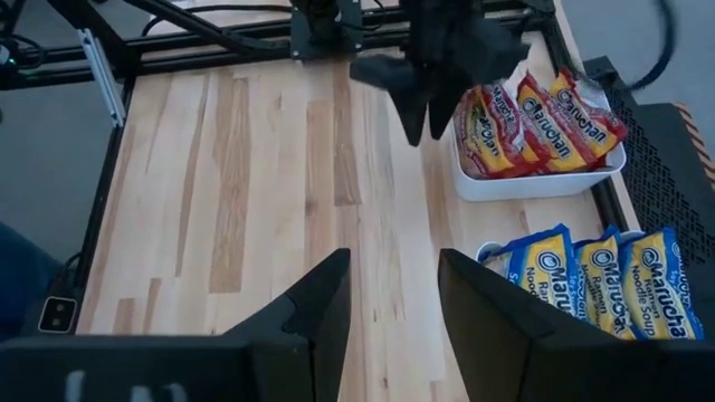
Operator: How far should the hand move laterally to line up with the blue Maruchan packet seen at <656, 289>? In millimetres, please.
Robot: right by 280
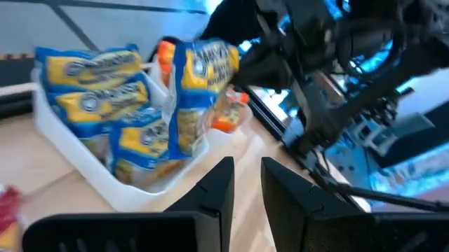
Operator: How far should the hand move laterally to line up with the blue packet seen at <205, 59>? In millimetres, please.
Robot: left by 33
